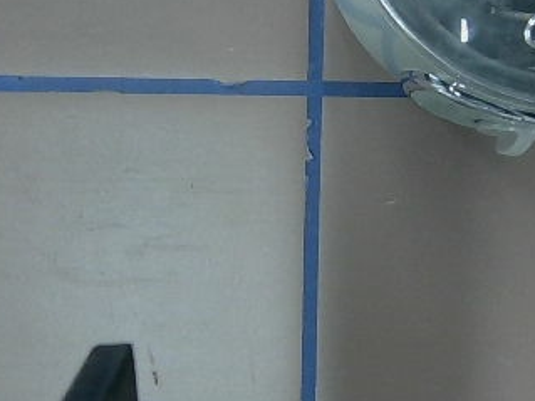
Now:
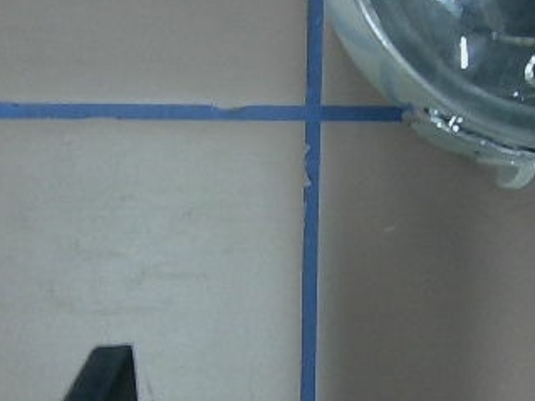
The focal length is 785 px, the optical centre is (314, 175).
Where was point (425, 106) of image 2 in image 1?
[426, 72]
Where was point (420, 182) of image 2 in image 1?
[420, 156]
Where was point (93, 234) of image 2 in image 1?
[96, 206]
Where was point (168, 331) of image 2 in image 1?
[170, 303]
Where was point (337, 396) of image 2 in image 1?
[337, 369]
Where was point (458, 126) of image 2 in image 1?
[459, 92]
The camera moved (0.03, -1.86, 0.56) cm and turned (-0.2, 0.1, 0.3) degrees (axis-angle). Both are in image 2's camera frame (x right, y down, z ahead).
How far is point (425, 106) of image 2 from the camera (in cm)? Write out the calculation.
Match in image 1: (426, 72)
Lens distortion: small
Without the rotation = (426, 72) rotated by (0.2, -0.1, -0.3) degrees = (424, 69)
Shift in y = 69 - 106 = -37 px
Pixels from centre = 69 - 175 = -106 px
Depth = (focal length * move down - pixels from centre * move ahead) / shift = (785 * (-1.86) - (-106) * 0.56) / (-37) = (-1460.1 - (-59.36)) / (-37) = -1400.74 / (-37) = 37.9 cm
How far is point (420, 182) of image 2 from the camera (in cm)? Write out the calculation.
Match in image 1: (420, 156)
Lens distortion: small
Without the rotation = (420, 156) rotated by (0.2, -0.1, -0.3) degrees = (419, 153)
Shift in y = 153 - 182 = -29 px
Pixels from centre = 153 - 175 = -22 px
Depth = (focal length * move down - pixels from centre * move ahead) / shift = (785 * (-1.86) - (-22) * 0.56) / (-29) = (-1460.1 - (-12.32)) / (-29) = -1447.78 / (-29) = 49.9 cm
